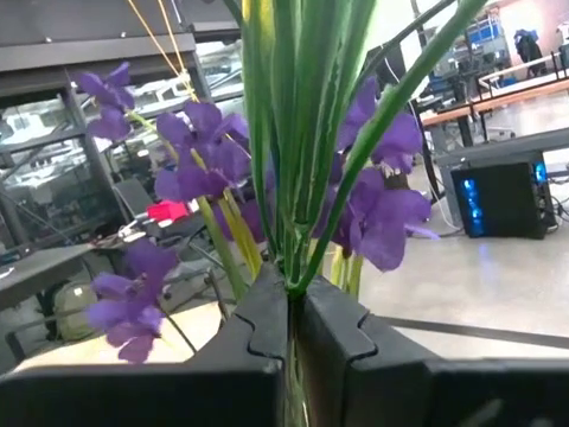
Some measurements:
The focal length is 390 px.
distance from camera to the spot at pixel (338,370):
6 centimetres
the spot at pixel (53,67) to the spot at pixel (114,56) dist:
57 centimetres
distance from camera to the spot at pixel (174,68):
404 centimetres
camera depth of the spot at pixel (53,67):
316 centimetres
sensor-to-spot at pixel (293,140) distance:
9 centimetres
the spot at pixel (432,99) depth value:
290 centimetres
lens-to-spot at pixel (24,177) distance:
308 centimetres
